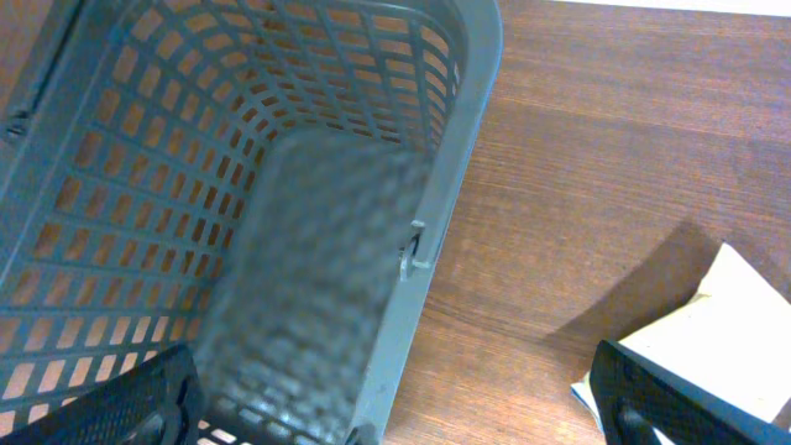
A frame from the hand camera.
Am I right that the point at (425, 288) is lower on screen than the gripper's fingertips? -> no
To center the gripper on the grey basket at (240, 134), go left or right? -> left
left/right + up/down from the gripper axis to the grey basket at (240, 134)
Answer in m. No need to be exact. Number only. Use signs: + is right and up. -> -0.18, -0.04
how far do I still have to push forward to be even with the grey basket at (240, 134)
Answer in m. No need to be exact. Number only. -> 0.38
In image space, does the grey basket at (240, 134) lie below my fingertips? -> no
